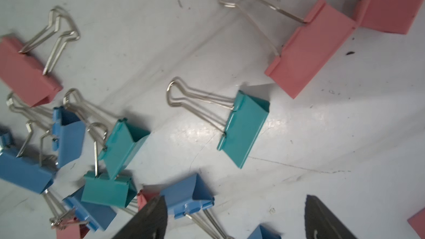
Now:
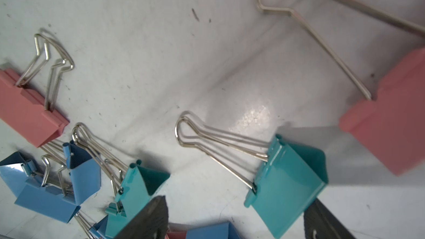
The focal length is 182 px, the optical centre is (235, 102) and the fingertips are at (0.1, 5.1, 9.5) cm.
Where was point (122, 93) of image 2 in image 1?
[118, 60]
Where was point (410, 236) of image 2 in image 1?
[318, 162]
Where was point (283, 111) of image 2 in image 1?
[235, 72]
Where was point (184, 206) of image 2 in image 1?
[160, 163]
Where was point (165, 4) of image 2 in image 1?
out of view
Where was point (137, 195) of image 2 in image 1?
[120, 150]
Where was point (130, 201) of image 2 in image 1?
[113, 157]
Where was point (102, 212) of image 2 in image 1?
[77, 184]
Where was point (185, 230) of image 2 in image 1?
[159, 190]
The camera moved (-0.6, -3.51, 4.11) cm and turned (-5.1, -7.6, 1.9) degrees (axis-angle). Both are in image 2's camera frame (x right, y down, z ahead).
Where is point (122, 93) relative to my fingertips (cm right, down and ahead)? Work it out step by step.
Match in image 1: (118, 60)
Lens distortion: small
Corrected for the turn = (118, 60) rotated by (5.1, 7.6, -1.9) degrees = (146, 50)
Disparity in y = 50 - 93 = -43 px
Pixels from centre = 50 - 102 = -52 px
Depth = (focal length · move down - pixels from centre · move ahead) / disparity = (182 · (-3.51) - (-52) · 4.11) / (-43) = (-638.82 - (-213.72)) / (-43) = -425.1 / (-43) = 9.9 cm
Right of the camera = (x - centre x) · depth / focal length = (122 - 235) · 9.9 / 182 = -6.1 cm
Down from the camera = (y - centre y) · depth / focal length = (93 - 102) · 9.9 / 182 = -0.5 cm
From the fingertips = (right, down, depth) - fingertips = (-6.1, -0.5, 9.9) - (0.1, 5.1, 9.5) = (-6.2, -5.6, 0.4) cm
Is that point where the fingertips would close? no
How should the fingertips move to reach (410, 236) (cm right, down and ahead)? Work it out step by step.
Match in image 1: (318, 162)
Lens distortion: small
Corrected for the turn = (318, 162) rotated by (5.1, 7.6, -1.9) degrees = (348, 145)
Disparity in y = 145 - 236 = -91 px
Pixels from centre = 145 - 102 = 43 px
Depth = (focal length · move down - pixels from centre · move ahead) / disparity = (182 · (-3.51) - 43 · 4.11) / (-91) = (-638.82 - 176.73) / (-91) = -815.55 / (-91) = 9.0 cm
Right of the camera ≈ 8.7 cm
Down from the camera ≈ 6.2 cm
From the fingertips = (right, down, depth) - fingertips = (8.7, 6.2, 9.0) - (0.1, 5.1, 9.5) = (8.6, 1.1, -0.5) cm
Is that point where the fingertips would close? no
